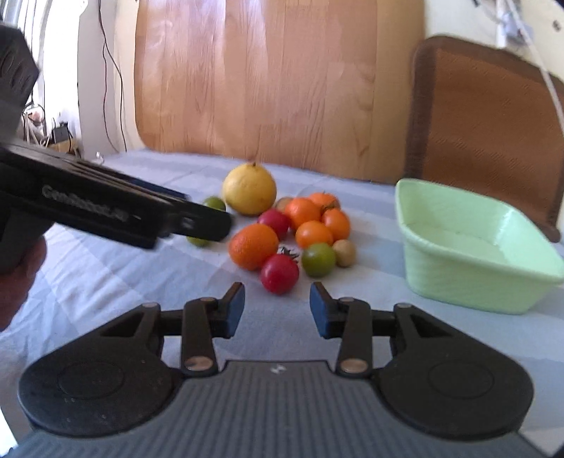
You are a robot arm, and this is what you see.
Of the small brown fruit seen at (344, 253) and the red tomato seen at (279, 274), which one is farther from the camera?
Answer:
The small brown fruit.
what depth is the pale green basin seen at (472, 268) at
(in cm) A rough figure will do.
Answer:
14 centimetres.
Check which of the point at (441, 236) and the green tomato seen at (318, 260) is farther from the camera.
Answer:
The point at (441, 236).
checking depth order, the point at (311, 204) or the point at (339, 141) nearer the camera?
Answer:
The point at (311, 204).
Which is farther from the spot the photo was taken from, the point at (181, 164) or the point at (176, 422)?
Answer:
The point at (181, 164).
